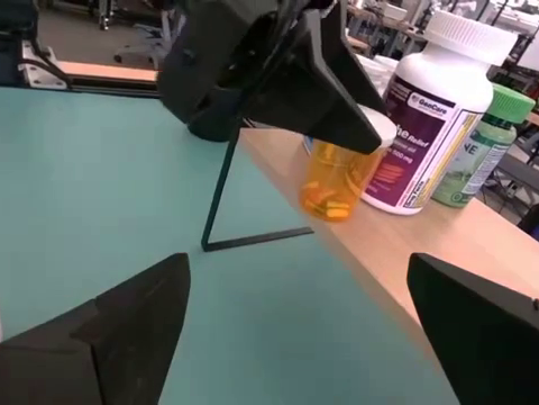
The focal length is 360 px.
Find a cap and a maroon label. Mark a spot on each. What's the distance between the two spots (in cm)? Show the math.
Cap: at (467, 37), depth ≈ 21.7 cm
Maroon label: at (420, 111), depth ≈ 23.6 cm
Offset across the image ≈ 4.5 cm
Depth offset = 23.6 - 21.7 = 1.9 cm
Distance = √(offset across the image² + depth offset²) = √(4.5² + 1.9²) = 4.9 cm
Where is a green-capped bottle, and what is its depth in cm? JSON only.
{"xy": [484, 147], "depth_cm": 27.6}
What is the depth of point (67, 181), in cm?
40.7
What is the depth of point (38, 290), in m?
0.29
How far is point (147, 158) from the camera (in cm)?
49.2
